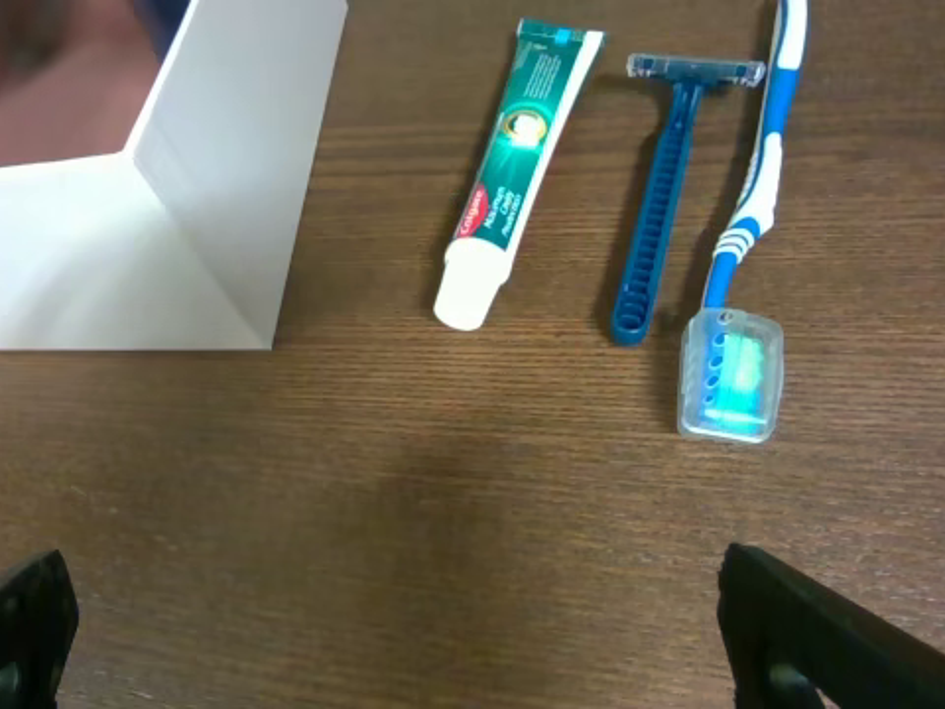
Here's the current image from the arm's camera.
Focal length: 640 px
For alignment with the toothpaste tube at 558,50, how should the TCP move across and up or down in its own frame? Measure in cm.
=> 6.8 centimetres to the right, 7.5 centimetres up.
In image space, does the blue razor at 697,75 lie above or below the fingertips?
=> Above.
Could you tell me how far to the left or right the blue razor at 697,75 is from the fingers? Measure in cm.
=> 11.0 centimetres to the right.
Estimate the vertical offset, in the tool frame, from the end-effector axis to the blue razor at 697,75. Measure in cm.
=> 6.7 centimetres up.
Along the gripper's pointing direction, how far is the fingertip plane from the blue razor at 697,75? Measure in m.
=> 0.172 metres.
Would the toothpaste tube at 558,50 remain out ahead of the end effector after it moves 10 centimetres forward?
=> Yep.
